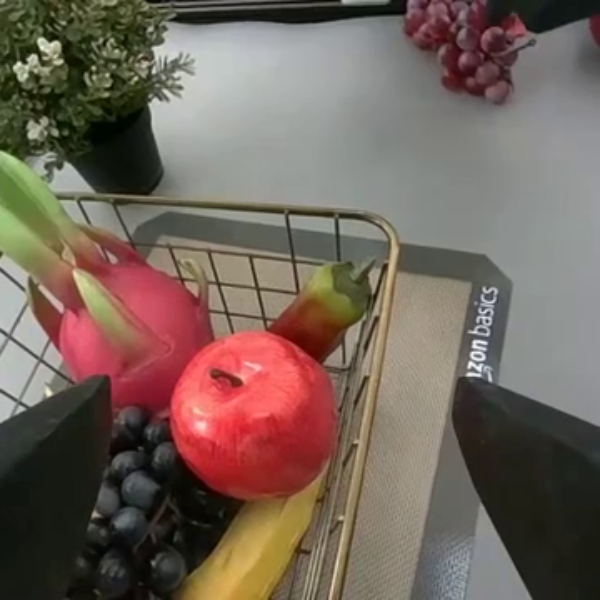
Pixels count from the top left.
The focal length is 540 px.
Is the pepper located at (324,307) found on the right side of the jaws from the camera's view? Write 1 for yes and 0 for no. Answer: 1
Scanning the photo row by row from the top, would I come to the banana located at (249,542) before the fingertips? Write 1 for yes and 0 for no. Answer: 0.
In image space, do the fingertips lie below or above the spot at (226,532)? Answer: In the picture, the fingertips are above the spot at (226,532).
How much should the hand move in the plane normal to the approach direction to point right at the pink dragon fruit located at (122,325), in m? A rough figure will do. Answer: It's 0.07 metres to the left and 0.05 metres down in the gripper's frame.
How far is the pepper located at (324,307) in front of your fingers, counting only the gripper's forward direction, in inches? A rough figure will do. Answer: The pepper located at (324,307) is 6 inches ahead.
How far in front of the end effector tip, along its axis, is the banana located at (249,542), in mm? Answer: 117 millimetres in the pointing direction.
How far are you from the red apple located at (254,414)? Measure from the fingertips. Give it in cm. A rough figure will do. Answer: 13 centimetres away.
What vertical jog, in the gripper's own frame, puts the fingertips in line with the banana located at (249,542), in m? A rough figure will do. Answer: The gripper's vertical error to the banana located at (249,542), expressed in its own frame, is 0.15 metres down.
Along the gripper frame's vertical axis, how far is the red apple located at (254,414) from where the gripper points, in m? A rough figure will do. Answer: The up/down offset of the red apple located at (254,414) from the tool axis, in gripper coordinates, is 0.07 metres down.
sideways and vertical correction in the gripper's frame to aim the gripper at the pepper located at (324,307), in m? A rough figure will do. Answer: The alignment correction needed for the pepper located at (324,307) in the gripper frame is 0.03 metres to the right and 0.04 metres down.
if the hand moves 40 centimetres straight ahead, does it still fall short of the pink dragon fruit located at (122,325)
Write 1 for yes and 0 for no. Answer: 0
